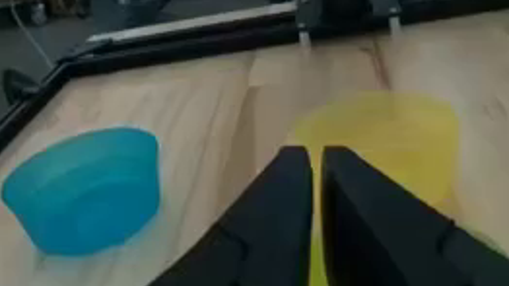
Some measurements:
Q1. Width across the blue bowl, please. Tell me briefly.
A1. The width of the blue bowl is 10.4 cm.

